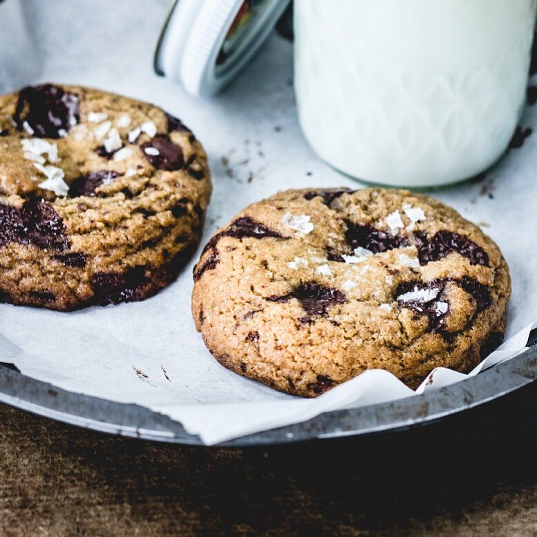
(1) So is the spot at pixel x=263, y=126 further from the camera than 0.21 m, would you say? Reply YES or NO.
Solution: YES
(2) Tell me the distance from the viewpoint to the milk seen at x=414, y=14. Use meters.
Solution: 0.365 m
(3) The chocolate chunk seen at x=233, y=233 — depth? Use meters.
Solution: 0.361 m
